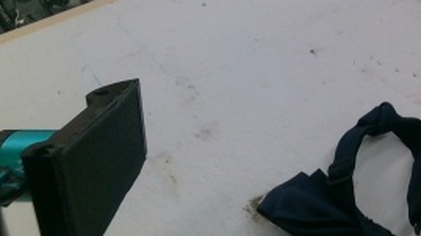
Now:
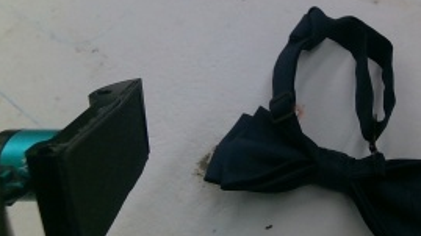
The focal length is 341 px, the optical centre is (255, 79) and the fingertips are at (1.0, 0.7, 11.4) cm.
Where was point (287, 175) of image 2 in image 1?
[330, 230]
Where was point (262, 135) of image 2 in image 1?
[314, 191]
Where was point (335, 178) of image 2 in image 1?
out of view
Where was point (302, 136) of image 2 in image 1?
[352, 203]
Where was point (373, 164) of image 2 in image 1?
out of view
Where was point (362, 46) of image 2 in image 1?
out of view
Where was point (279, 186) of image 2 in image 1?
out of view
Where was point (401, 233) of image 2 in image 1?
out of view
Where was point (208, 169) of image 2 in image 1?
[259, 206]
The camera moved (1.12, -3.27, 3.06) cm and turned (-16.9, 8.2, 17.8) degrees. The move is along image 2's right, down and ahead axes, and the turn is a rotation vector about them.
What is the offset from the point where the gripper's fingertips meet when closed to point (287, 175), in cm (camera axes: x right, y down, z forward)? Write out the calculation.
Match in image 1: (330, 230)
Lens distortion: small
Without the rotation = (330, 230) rotated by (16.9, -8.2, -17.8) degrees = (301, 100)
Shift in y = 100 - 175 = -75 px
Pixels from centre = 100 - 79 = 21 px
Depth = (focal length * move down - pixels from centre * move ahead) / shift = (341 * (-3.27) - 21 * 3.06) / (-75) = (-1115.07 - 64.26) / (-75) = -1179.33 / (-75) = 15.7 cm
Right of the camera = (x - centre x) * depth / focal length = (287 - 255) * 15.7 / 341 = 1.5 cm
Down from the camera = (y - centre y) * depth / focal length = (175 - 79) * 15.7 / 341 = 4.4 cm
Offset = (right, down, depth) - fingertips = (1.5, 4.4, 15.7) - (1.0, 0.7, 11.4) = (0.5, 3.7, 4.3) cm
Would closing now pinch that exact spot? no
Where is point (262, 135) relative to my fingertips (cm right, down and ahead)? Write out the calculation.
Match in image 1: (314, 191)
Lens distortion: small
Without the rotation = (314, 191) rotated by (16.9, -8.2, -17.8) degrees = (278, 73)
Shift in y = 73 - 135 = -62 px
Pixels from centre = 73 - 79 = -6 px
Depth = (focal length * move down - pixels from centre * move ahead) / shift = (341 * (-3.27) - (-6) * 3.06) / (-62) = (-1115.07 - (-18.36)) / (-62) = -1096.71 / (-62) = 17.7 cm
Right of the camera = (x - centre x) * depth / focal length = (262 - 255) * 17.7 / 341 = 0.4 cm
Down from the camera = (y - centre y) * depth / focal length = (135 - 79) * 17.7 / 341 = 2.9 cm
Offset = (right, down, depth) - fingertips = (0.4, 2.9, 17.7) - (1.0, 0.7, 11.4) = (-0.6, 2.2, 6.3) cm
Would closing now pinch that exact spot? no
